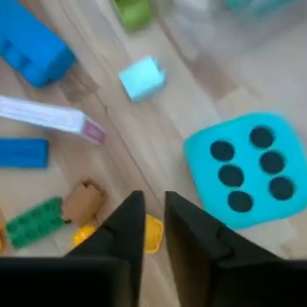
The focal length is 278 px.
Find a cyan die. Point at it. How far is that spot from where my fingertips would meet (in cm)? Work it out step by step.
Where the fingertips would meet: pixel (155, 202), depth ≈ 10.9 cm
Cyan die: pixel (249, 169), depth ≈ 19.7 cm
Forward = object depth − fingertip depth = 19.7 − 10.9 = 8.8 cm
Right of the fingertips ≈ 7.5 cm
Down from the fingertips ≈ -0.9 cm
Total distance = √(forward² + right² + down²) = √(8.8² + 7.5² + (-0.9)²) = 11.6 cm
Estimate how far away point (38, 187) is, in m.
0.314
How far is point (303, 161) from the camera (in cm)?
19.0
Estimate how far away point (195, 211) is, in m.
0.085
